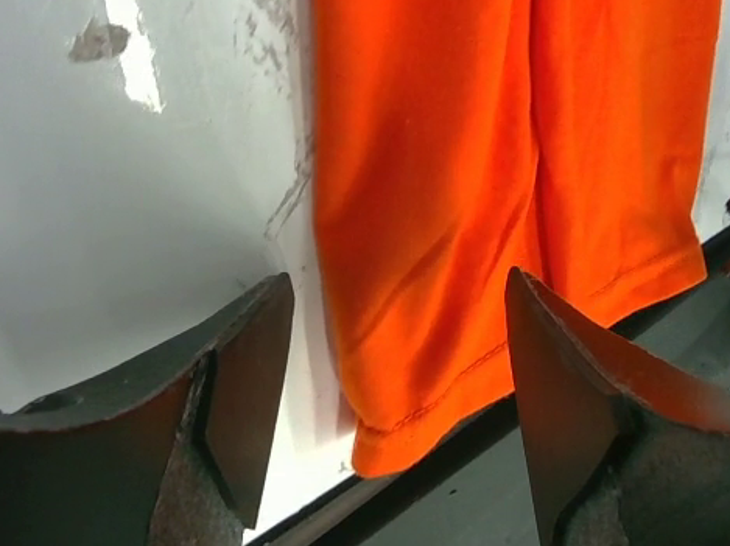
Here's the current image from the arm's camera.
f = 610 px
1. What's the left-right separation from the fingertips to the orange cloth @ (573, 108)? Report lengths in mm. Digits only. Count right as positive.
59
2. Need depth of the orange cloth from the camera. Report lengths in mm. Digits only.
201
